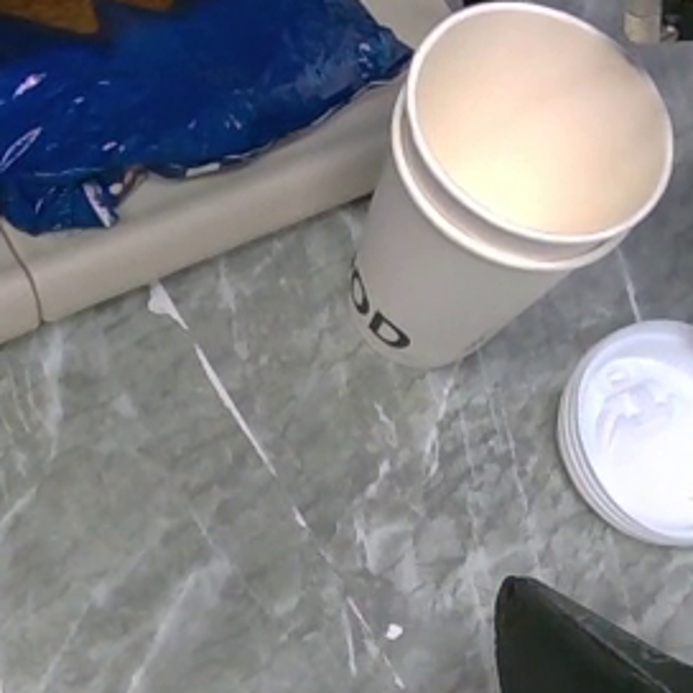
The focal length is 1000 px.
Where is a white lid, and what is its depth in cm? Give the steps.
Location: (671, 426)
Endpoints: (671, 322), (671, 543)
Size in the image = 543 - 322 = 221 px
Real size ~ 9.2 cm
Depth = focal length * real size / size in the image = 1000 * 9.2 / 221 = 41.6 cm
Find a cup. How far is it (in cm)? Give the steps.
Location: (531, 133)
Endpoints: (353, 310), (616, 47)
Size in the image = sqrt((616 - 353)**2 + (310 - 47)**2) = 372 px
Real size ~ 13.2 cm
Depth = focal length * real size / size in the image = 1000 * 13.2 / 372 = 35.5 cm
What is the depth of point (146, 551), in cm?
37.5
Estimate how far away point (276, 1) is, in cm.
38.2
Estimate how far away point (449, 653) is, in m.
0.382
